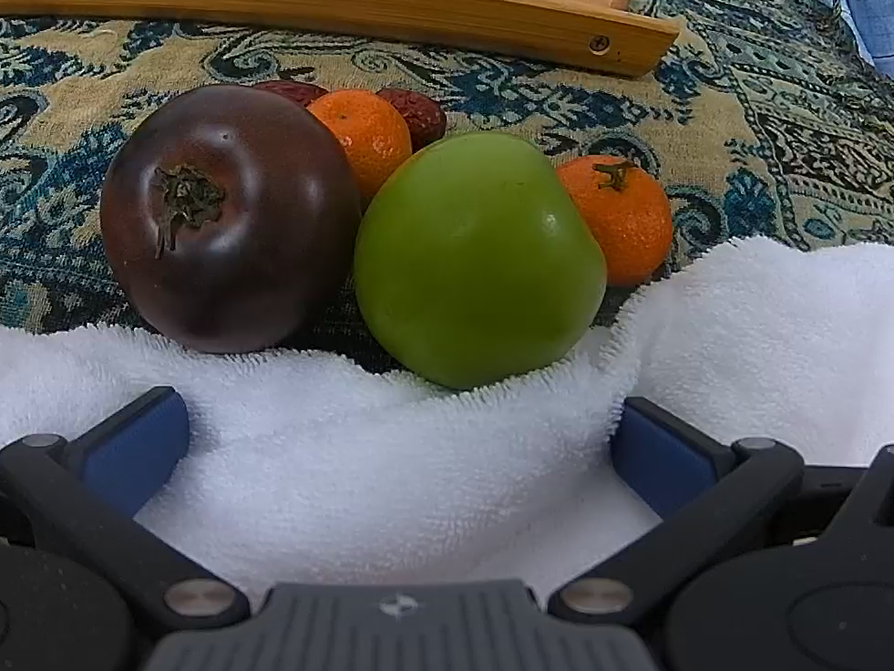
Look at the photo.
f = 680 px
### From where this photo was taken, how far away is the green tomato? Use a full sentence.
The range from the camera to the green tomato is 13.7 centimetres.

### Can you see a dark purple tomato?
Yes

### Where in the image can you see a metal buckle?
I can't see the metal buckle here.

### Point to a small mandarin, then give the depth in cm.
column 370, row 135, 18.8 centimetres

